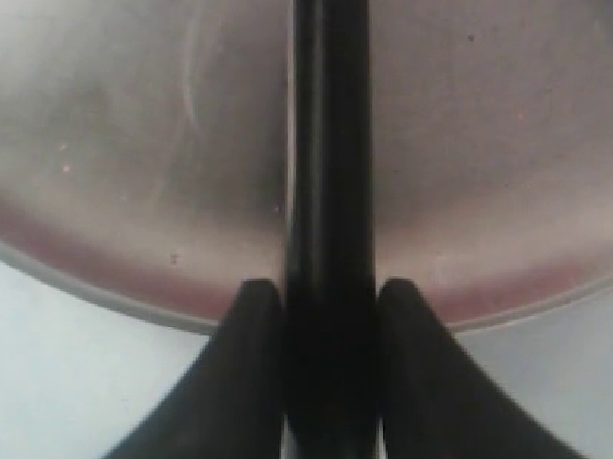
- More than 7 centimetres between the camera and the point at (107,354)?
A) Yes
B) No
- A
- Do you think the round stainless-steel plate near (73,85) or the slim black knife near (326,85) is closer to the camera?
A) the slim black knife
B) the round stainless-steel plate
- A
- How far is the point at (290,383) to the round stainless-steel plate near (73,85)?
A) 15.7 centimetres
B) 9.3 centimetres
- B
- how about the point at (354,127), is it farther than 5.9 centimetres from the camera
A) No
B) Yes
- B
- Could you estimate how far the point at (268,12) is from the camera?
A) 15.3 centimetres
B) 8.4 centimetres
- A
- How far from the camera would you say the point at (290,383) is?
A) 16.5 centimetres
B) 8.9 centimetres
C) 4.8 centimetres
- B
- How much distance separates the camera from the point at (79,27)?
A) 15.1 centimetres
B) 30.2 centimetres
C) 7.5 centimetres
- A
